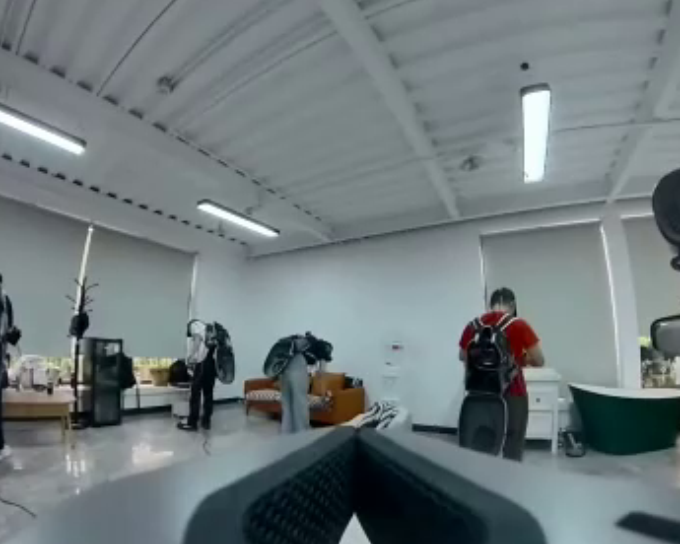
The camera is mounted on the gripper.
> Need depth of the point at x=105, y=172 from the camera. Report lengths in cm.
Maybe 281.6 cm.
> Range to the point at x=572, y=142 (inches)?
Close to 84.9 in.
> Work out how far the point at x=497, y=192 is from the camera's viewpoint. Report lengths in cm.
The point at x=497, y=192 sits about 316.3 cm away.
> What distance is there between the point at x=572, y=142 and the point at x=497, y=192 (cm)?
Straight line: 107.0 cm.
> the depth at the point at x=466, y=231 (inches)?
142.4 in from the camera.
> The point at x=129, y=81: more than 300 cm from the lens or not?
no
